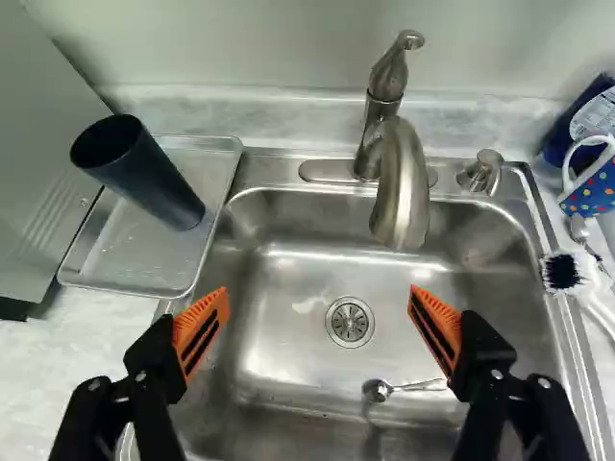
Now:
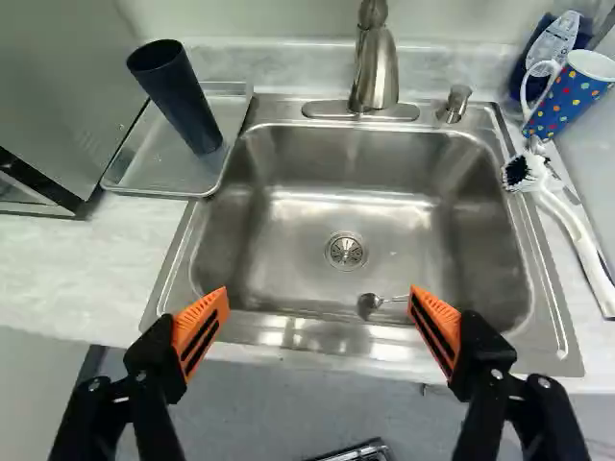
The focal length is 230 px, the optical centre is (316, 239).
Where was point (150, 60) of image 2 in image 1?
[105, 138]
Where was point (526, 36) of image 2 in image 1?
[571, 94]
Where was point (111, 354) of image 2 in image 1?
hidden
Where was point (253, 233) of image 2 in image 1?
[243, 304]
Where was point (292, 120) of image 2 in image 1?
[288, 184]
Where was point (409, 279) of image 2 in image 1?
[421, 358]
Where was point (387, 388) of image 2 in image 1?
hidden
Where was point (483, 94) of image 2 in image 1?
[512, 153]
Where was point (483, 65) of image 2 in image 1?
[516, 123]
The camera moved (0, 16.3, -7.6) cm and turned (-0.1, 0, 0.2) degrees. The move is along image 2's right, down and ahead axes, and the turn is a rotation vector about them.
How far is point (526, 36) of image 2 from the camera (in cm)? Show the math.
In image 1: (571, 94)
Lens distortion: too large to triangulate
Estimated depth ≈ 44.3 cm
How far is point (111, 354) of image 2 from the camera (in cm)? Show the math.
In image 1: hidden, so can't triangulate
Estimated depth ≈ 109.5 cm
